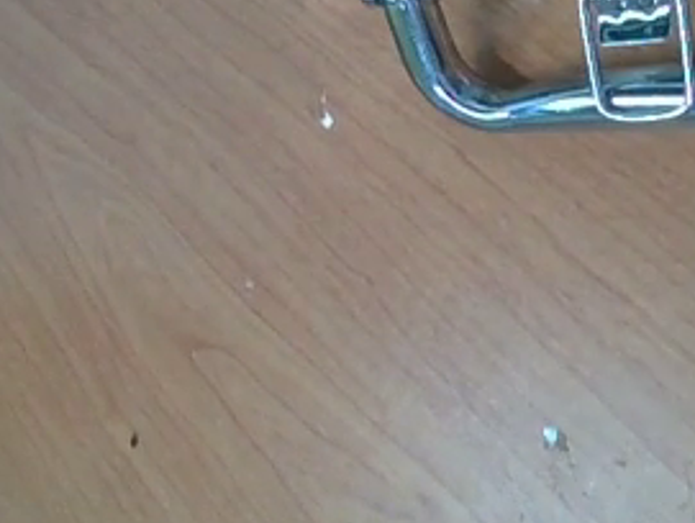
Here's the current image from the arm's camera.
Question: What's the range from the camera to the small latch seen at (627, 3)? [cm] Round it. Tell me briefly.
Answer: The small latch seen at (627, 3) is at a depth of 17 cm.

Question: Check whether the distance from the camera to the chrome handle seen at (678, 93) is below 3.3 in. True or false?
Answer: False.

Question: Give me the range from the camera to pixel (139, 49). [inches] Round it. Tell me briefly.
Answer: The range from the camera to pixel (139, 49) is 12 in.

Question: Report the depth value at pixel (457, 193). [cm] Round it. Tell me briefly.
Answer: The distance from the camera to pixel (457, 193) is 22 cm.

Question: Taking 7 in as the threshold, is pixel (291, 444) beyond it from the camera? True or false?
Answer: True.

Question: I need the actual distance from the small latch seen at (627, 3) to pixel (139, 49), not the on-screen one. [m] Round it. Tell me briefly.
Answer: From the small latch seen at (627, 3) to pixel (139, 49) it is 0.17 m.

